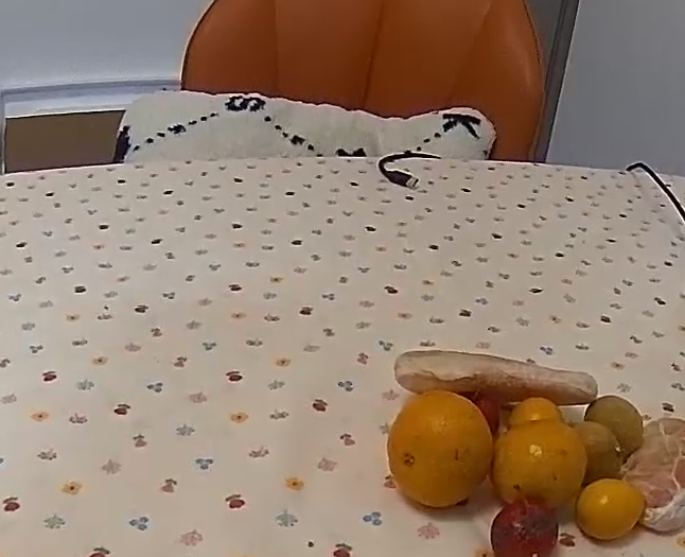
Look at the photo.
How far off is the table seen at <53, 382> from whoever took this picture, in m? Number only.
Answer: 0.354
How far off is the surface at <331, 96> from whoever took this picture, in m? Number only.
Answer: 1.092
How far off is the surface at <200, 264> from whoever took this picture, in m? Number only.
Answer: 0.472
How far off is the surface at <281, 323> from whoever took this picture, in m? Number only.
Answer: 0.417
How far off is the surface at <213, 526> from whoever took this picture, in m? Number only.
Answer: 0.281
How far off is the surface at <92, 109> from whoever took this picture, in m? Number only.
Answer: 1.684
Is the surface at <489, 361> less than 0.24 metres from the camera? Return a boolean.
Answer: False
